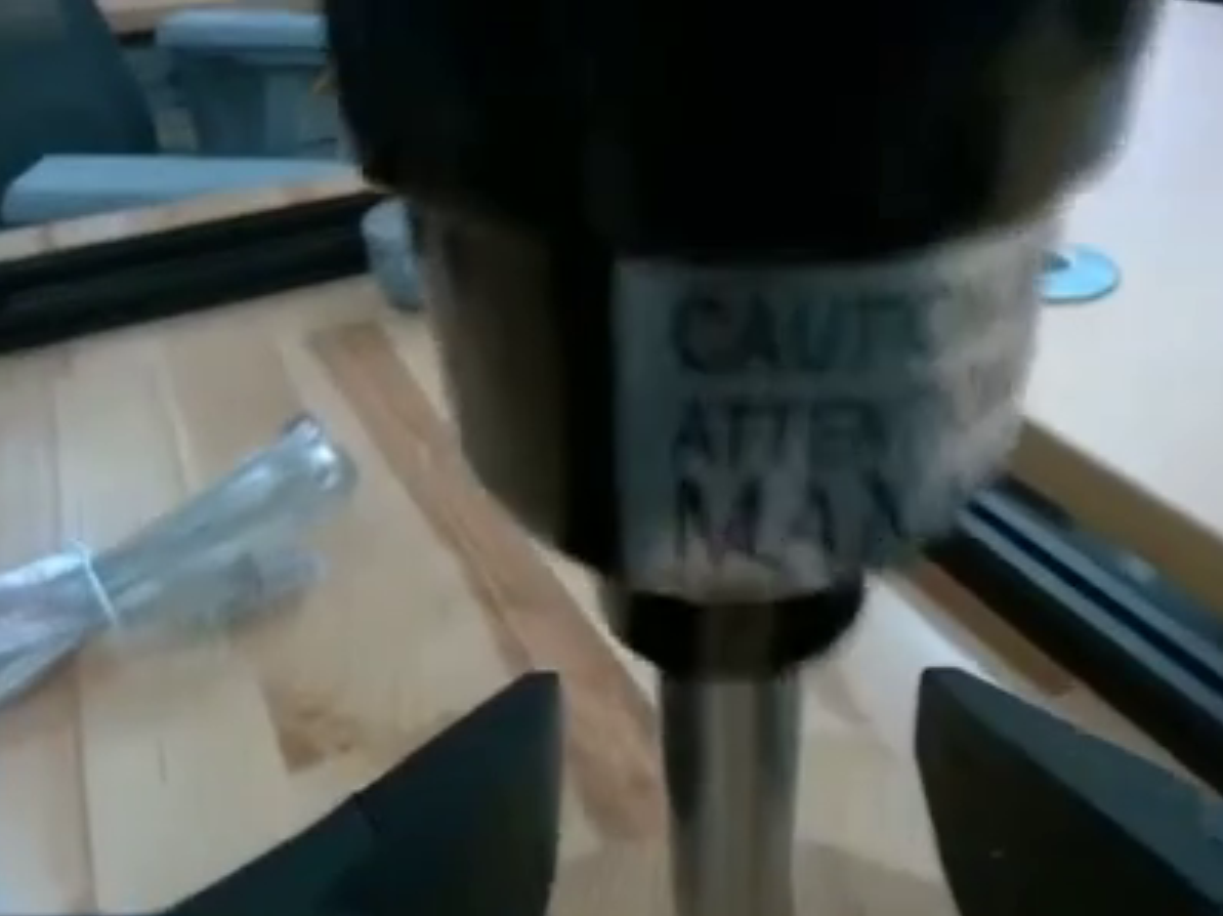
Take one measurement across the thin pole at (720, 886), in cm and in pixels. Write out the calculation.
Actual size ≈ 1.1 cm
Endpoints: (674, 886), (791, 886)
Size in pixels = 791 - 674 = 117 px
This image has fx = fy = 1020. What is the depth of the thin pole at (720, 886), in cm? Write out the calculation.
Depth = focal length · actual size / size in pixels = 1020 · 1.1 / 117 = 9.6 cm
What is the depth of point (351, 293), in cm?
48.8
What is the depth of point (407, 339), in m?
0.447
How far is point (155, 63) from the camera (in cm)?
109.5
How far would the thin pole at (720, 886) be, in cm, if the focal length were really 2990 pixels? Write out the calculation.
Depth = focal length · actual size / size in pixels = 2990 · 1.1 / 117 = 28.1 cm
